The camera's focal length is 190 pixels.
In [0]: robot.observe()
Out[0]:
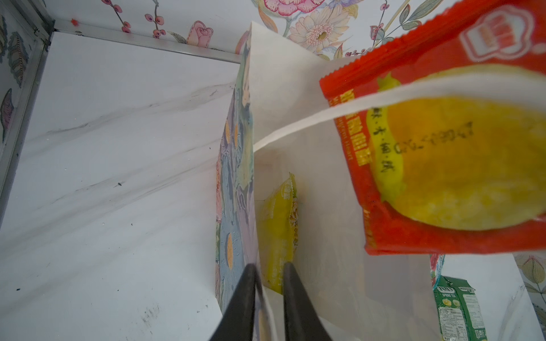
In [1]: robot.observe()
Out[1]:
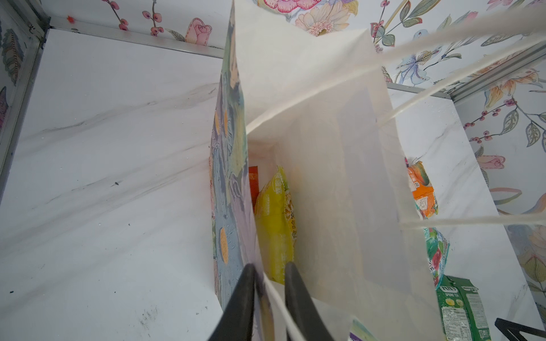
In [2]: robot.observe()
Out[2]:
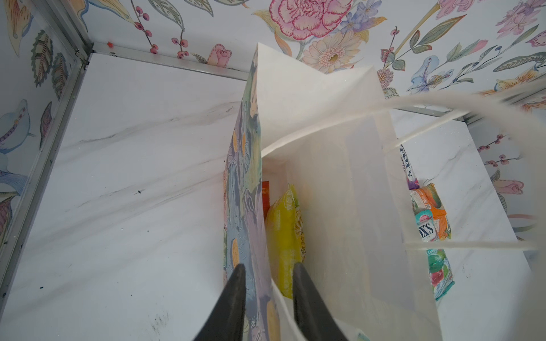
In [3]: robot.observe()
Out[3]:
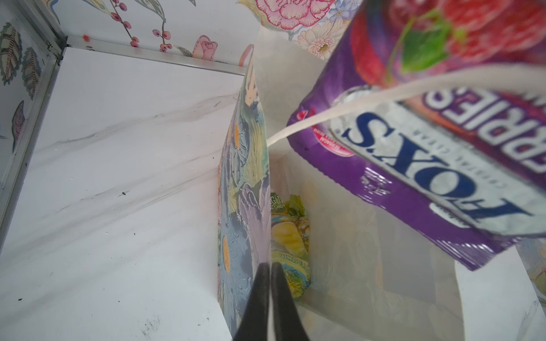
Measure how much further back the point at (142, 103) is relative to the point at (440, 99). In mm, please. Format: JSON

{"value_mm": 297}

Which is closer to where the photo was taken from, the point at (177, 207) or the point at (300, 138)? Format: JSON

{"value": "point at (300, 138)"}

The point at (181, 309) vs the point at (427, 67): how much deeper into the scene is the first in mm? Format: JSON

{"value_mm": 220}

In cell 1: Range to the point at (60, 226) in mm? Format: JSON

{"value_mm": 260}

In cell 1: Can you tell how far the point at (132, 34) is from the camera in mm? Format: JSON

{"value_mm": 389}

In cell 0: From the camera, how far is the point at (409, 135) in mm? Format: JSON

{"value_mm": 78}

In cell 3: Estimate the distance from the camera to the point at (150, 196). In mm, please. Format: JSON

{"value_mm": 313}

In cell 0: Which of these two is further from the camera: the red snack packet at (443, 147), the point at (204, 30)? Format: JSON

{"value": "point at (204, 30)"}

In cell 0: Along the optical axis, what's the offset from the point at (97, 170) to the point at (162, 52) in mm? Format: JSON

{"value_mm": 93}

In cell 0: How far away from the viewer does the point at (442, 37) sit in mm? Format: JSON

{"value_mm": 74}

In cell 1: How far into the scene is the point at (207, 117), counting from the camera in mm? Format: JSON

{"value_mm": 373}

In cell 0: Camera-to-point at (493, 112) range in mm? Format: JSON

{"value_mm": 63}

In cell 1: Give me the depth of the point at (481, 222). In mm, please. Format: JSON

{"value_mm": 549}

